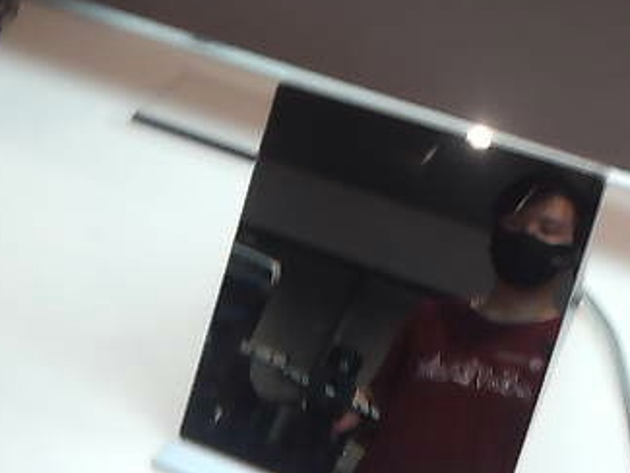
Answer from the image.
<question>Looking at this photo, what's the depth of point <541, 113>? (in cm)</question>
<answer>75.1 cm</answer>
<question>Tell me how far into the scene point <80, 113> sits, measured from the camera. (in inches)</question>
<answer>33.3 in</answer>
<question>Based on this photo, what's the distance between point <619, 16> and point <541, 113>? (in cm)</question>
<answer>11.9 cm</answer>
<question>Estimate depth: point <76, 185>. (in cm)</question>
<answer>76.0 cm</answer>
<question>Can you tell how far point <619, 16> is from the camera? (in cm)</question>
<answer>65.7 cm</answer>
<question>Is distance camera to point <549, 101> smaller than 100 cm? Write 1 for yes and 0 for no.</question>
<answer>1</answer>
